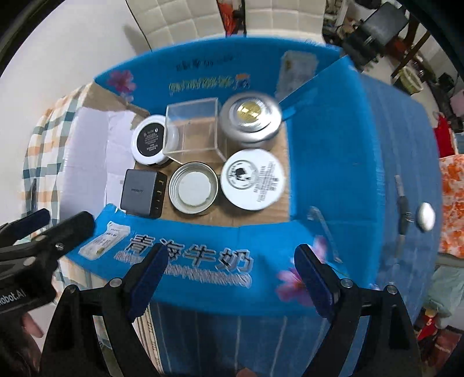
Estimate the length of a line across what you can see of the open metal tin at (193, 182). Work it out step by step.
Actual size ~ 5.9 cm
Endpoints: (193, 162), (193, 214)
Size in pixels = 214 - 162 = 52 px
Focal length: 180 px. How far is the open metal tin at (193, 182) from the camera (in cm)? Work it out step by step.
Distance = focal length * actual size / size in pixels = 180 * 5.9 / 52 = 20.4 cm
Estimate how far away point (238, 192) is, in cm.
17.3
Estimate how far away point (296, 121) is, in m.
0.197
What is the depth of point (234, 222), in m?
0.213
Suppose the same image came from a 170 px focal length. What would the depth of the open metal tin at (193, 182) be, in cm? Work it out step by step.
Distance = focal length * actual size / size in pixels = 170 * 5.9 / 52 = 19.3 cm
